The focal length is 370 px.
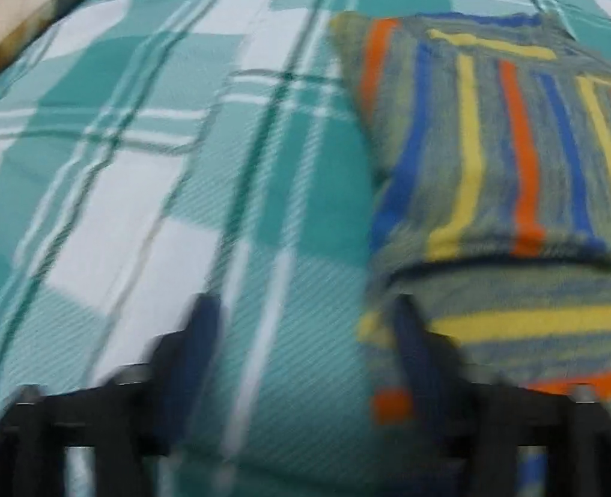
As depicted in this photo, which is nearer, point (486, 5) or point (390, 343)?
point (390, 343)

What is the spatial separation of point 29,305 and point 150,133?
9.8 cm

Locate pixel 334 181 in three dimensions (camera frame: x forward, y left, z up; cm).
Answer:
(14.1, -1.1, 2.6)

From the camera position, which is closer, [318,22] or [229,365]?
[229,365]

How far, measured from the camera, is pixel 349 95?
0.531ft

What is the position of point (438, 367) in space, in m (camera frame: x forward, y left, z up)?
(0.081, -0.031, -0.029)

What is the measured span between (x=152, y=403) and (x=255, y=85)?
0.499ft

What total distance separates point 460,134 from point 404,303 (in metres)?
0.076

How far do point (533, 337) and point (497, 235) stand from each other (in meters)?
0.038

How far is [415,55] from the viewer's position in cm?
16.1

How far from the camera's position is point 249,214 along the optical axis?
0.136 metres

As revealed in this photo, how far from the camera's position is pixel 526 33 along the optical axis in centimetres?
18.2

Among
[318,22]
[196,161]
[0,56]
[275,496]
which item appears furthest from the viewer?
[0,56]

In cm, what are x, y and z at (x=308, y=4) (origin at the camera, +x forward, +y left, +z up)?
(21.1, -0.2, 16.3)

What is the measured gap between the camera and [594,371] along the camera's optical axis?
9.7 cm

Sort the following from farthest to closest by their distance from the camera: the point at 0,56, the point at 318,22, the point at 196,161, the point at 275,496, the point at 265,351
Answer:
the point at 0,56 > the point at 318,22 > the point at 196,161 > the point at 265,351 > the point at 275,496

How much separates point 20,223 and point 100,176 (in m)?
0.052

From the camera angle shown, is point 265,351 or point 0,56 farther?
point 0,56

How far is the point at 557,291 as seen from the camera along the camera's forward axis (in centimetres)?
11.2

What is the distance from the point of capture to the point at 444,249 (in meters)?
0.114

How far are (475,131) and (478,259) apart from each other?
0.186ft

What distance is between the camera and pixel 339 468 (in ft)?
0.310

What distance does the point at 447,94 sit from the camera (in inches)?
5.92
